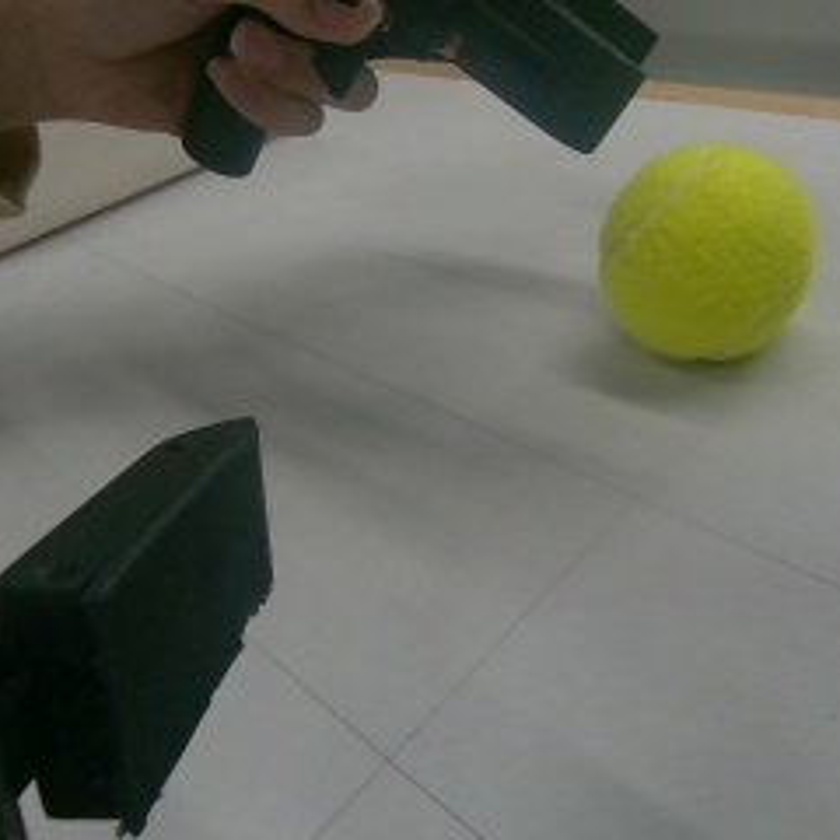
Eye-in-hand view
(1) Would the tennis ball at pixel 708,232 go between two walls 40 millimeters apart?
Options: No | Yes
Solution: No
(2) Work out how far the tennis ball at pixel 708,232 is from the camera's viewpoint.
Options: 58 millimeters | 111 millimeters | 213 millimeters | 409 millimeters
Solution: 213 millimeters
